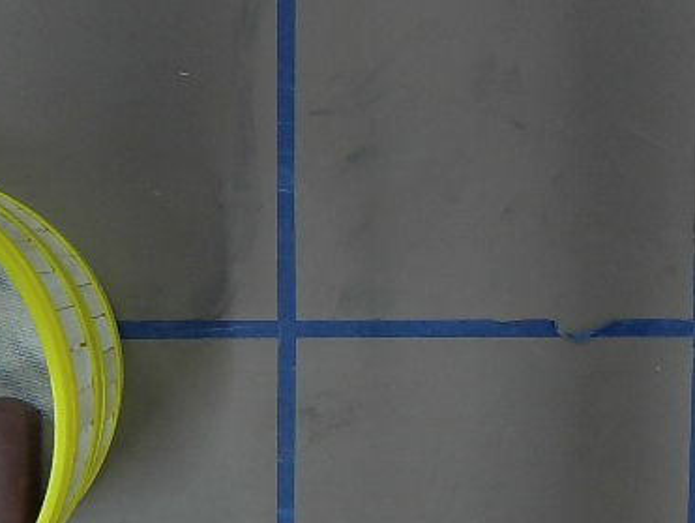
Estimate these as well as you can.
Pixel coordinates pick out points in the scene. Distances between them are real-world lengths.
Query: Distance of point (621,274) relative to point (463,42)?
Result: In the real scene, point (463,42) and point (621,274) are separated by 15.7cm, point to point.
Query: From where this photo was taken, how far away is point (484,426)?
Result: From the viewpoint of this photo, point (484,426) is 49.3cm away.
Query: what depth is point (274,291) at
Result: Looking through the camera, point (274,291) is about 48.2cm away.
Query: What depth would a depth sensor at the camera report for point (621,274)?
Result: The distance between the lens and point (621,274) is 50.0cm.
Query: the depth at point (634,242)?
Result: The picture puts point (634,242) at a depth of 50.0cm.
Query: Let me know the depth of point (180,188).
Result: The camera sees point (180,188) at a depth of 47.6cm.
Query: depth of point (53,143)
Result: Along the camera's viewing axis, point (53,143) is 47.0cm out.
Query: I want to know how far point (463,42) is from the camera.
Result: The camera sees point (463,42) at a depth of 49.0cm.
